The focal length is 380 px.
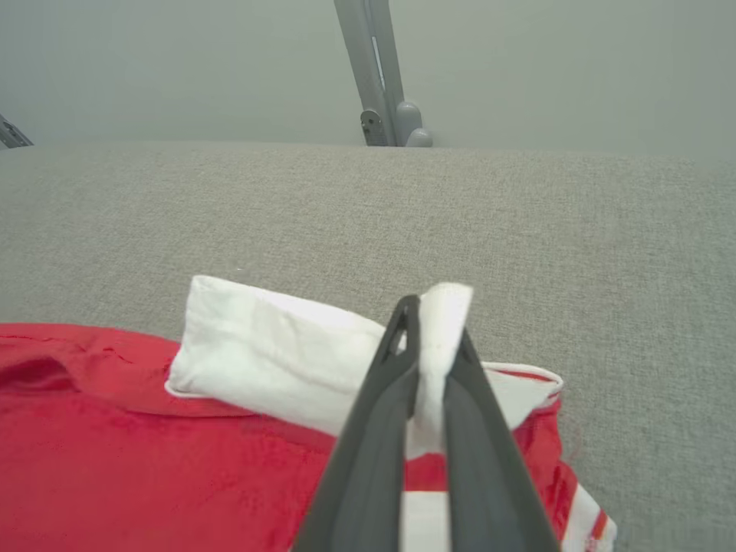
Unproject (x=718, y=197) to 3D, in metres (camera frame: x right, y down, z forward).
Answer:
(0.235, -0.053, 0.224)

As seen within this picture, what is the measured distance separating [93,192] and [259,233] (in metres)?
0.200

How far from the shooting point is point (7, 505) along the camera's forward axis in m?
0.181

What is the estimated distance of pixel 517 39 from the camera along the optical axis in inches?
17.85

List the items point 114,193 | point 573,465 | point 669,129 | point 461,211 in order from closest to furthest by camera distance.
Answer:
point 573,465 → point 461,211 → point 114,193 → point 669,129

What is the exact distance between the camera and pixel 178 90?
0.678 metres

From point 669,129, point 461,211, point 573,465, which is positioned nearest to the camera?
point 573,465

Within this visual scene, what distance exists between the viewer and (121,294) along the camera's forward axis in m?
0.277

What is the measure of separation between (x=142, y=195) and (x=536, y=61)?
1.574ft

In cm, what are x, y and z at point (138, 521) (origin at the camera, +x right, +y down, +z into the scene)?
(-9.7, 10.4, 16.6)

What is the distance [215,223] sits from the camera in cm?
30.3

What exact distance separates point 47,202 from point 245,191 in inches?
8.28

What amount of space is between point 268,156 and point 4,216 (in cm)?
26.4

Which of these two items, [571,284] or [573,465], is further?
[571,284]

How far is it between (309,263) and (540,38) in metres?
0.425

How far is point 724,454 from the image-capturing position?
144 millimetres

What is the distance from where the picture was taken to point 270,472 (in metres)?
0.166

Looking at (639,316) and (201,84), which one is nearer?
(639,316)

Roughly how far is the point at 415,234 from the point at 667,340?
0.155 metres

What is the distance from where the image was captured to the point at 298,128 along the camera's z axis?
668 millimetres

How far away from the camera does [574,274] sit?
0.210 m

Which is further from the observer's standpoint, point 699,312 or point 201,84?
point 201,84

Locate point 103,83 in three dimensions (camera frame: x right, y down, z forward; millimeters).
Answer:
(-477, -350, 715)
